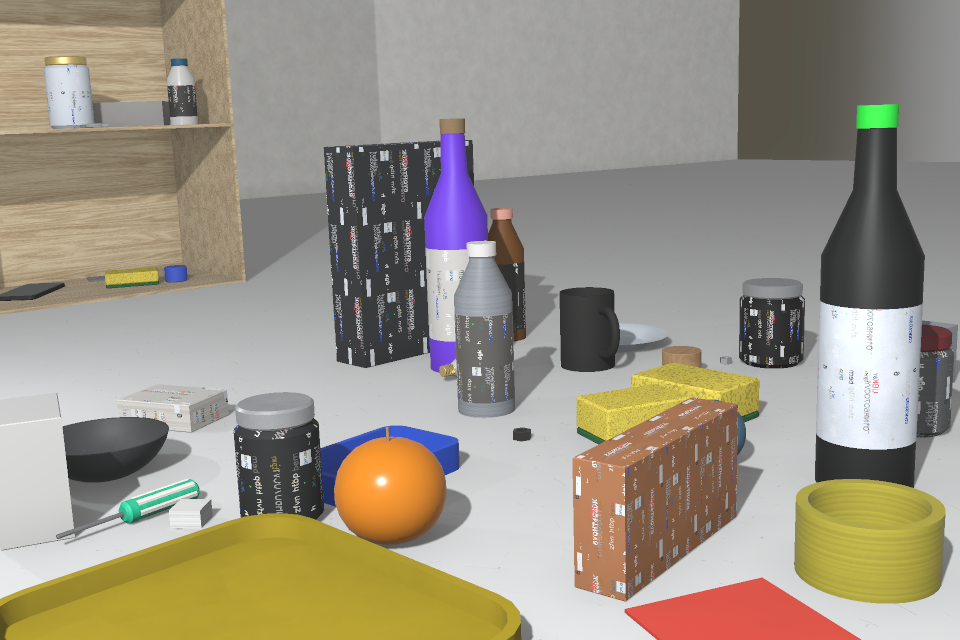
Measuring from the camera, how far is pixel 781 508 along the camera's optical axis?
80.5 cm

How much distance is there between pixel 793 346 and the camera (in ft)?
4.024

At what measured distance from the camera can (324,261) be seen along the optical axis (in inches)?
91.17

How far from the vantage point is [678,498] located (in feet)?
2.318

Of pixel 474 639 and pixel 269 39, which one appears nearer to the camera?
pixel 474 639

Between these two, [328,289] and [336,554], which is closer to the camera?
[336,554]

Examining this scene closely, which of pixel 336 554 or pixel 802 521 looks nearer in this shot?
pixel 802 521

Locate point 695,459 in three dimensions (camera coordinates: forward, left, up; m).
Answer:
(0.722, -0.148, -0.096)

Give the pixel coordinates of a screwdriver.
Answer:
[147, 504]

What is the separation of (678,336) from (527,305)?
335 mm

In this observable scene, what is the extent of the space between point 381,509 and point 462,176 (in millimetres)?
596

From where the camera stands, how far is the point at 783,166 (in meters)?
5.354

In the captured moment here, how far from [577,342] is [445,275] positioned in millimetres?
175

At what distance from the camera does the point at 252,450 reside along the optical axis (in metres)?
0.775

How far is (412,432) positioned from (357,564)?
246 mm

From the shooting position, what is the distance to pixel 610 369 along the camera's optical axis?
125.7 cm

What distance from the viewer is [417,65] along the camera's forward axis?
15.668 ft

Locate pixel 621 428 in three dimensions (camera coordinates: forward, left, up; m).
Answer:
(0.960, -0.129, -0.099)
